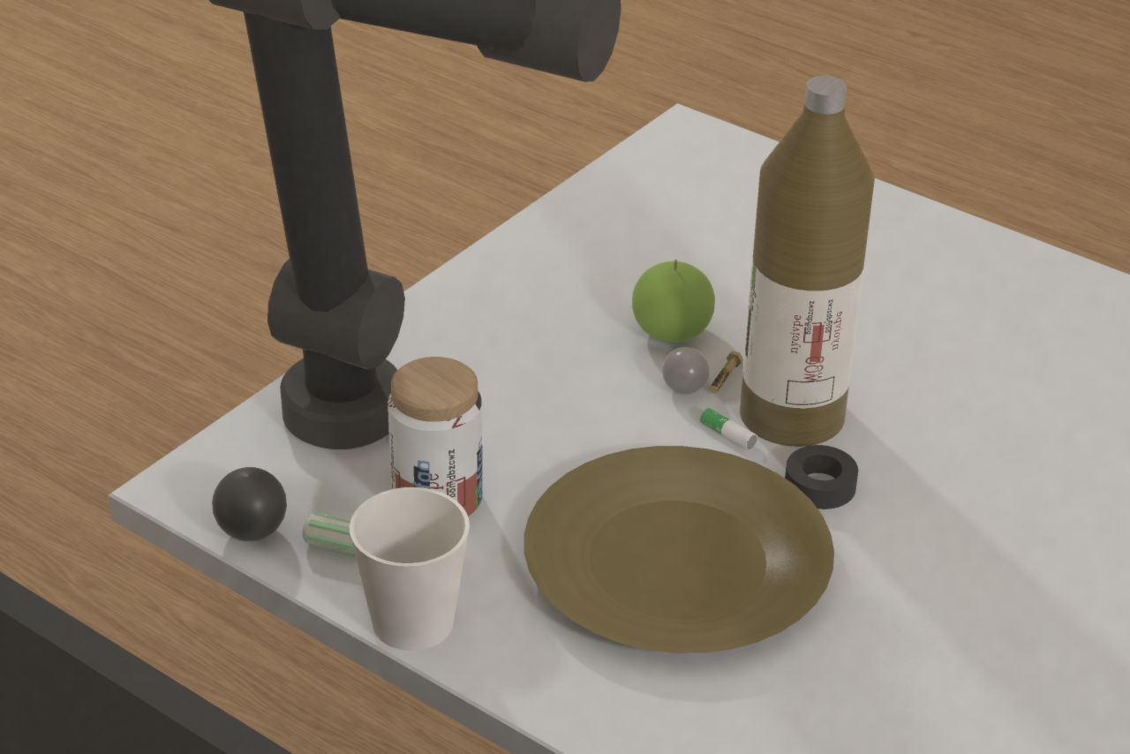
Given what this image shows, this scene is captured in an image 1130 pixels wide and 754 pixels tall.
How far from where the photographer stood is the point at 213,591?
2.558m

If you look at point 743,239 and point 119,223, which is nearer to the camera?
point 743,239

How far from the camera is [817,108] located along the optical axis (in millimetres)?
1557

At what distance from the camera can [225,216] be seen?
3228mm

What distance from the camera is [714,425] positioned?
171.9cm

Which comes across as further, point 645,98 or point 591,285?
point 645,98

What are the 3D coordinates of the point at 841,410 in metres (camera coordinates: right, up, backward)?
(0.227, -0.027, -1.715)

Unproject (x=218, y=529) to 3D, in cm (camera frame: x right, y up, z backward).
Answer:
(-26.8, -11.8, -162.0)

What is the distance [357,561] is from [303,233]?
0.263 meters

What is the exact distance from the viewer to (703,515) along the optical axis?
5.370ft

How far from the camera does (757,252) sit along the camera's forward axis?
1.637 m

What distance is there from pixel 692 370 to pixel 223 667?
3.090ft

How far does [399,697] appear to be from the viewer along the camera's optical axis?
242.1 centimetres

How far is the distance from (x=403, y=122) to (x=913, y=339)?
1772 millimetres

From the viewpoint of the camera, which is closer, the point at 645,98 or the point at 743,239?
the point at 743,239

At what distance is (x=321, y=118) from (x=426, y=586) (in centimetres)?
34.5

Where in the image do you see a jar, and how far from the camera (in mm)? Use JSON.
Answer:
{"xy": [437, 429], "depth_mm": 1564}

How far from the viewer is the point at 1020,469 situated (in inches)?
66.72
